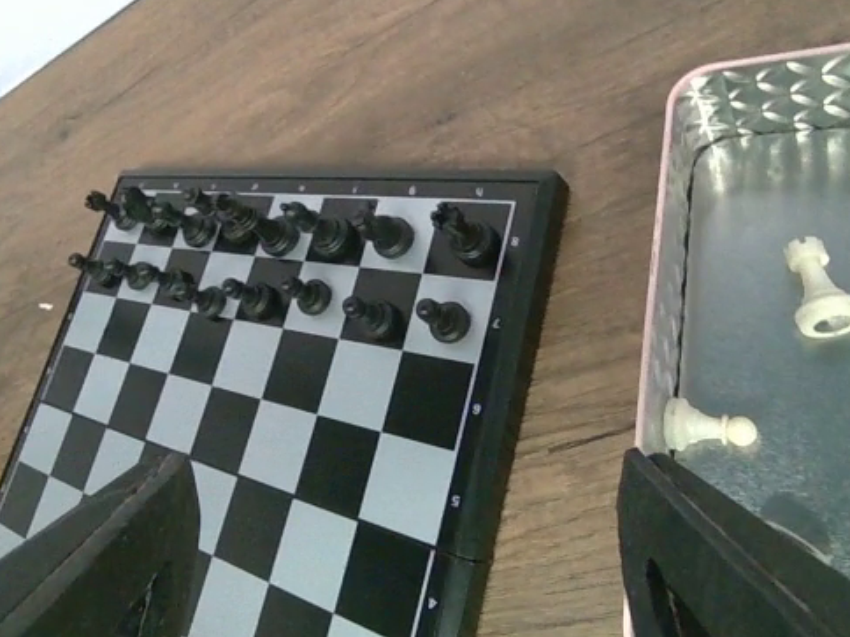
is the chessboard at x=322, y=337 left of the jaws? yes
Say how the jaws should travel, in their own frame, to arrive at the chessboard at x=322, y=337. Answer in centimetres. 3.4 centimeters to the left, 8.3 centimeters down and 17.3 centimeters forward
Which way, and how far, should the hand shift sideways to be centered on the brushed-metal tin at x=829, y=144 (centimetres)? 13.9 centimeters to the right
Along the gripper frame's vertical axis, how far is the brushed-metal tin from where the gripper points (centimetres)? 0.9 centimeters up
